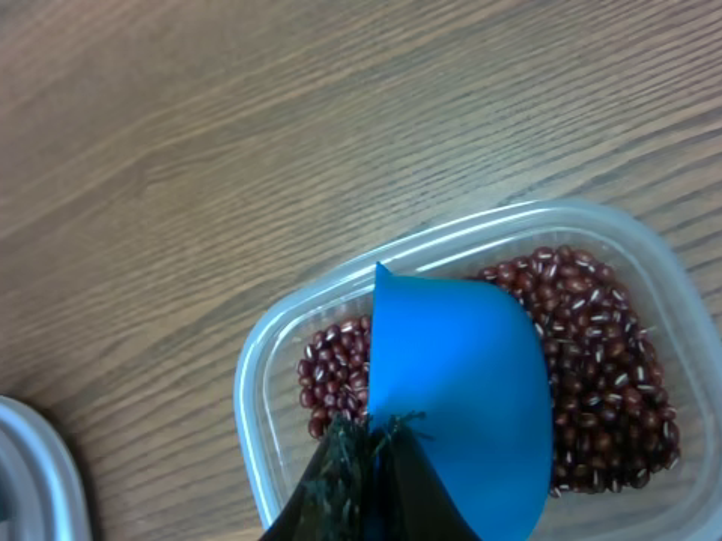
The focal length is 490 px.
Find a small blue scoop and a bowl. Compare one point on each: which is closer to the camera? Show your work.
Small blue scoop: pixel (456, 352), depth ≈ 12.1 cm
Bowl: pixel (686, 508), depth ≈ 14.3 cm
Depths: 12.1 < 14.3
Closer: small blue scoop
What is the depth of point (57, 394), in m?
0.296
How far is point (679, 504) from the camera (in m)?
0.147
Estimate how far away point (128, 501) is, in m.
0.274
